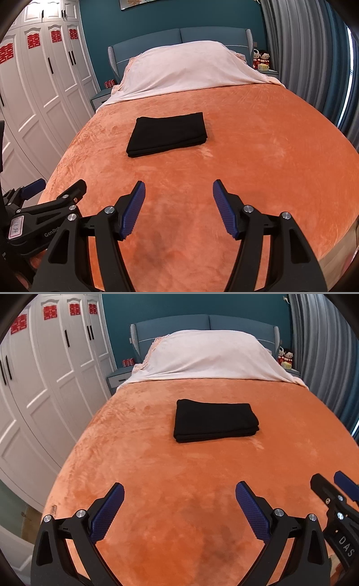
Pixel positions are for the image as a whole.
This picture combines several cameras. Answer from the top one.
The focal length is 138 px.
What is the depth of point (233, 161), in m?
0.414
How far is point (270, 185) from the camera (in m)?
0.319
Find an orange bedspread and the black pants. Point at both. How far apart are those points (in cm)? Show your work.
Orange bedspread: at (247, 146), depth ≈ 45.5 cm
Black pants: at (167, 134), depth ≈ 51.9 cm
Difference across the image ≈ 29.0 cm
Depth difference = 51.9 - 45.5 = 6.4 cm
Straight-line distance = sqrt(difference across the image^2 + depth difference^2) = sqrt(29.0^2 + 6.4^2) = 29.7 cm
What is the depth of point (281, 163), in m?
0.364
